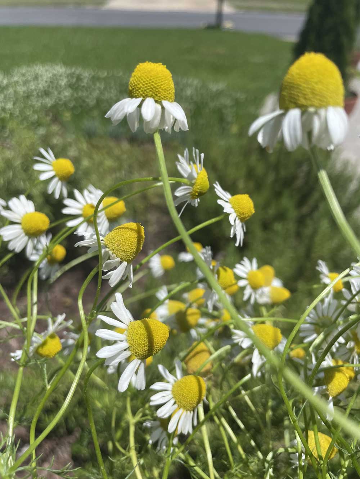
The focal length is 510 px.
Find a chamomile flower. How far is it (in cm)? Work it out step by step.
Pixel: (130, 342)
Edge pixels: (119, 293), (137, 388)
Apparent size = √((137 − 119)² + (388 − 293)²) = 97 px
True size ≈ 2.0 cm
Depth = focal length × true size / apparent size = 510 × 2.0 / 97 = 10.5 cm
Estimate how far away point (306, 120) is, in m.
0.089
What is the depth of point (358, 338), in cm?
11.6
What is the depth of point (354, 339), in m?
0.117
